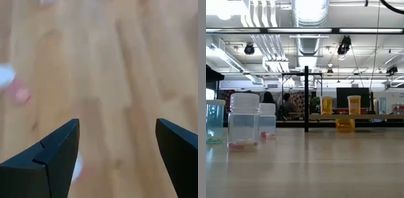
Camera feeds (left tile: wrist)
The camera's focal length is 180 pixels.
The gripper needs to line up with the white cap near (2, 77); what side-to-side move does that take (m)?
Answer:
left 0.167 m
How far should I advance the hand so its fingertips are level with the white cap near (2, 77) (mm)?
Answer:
167 mm
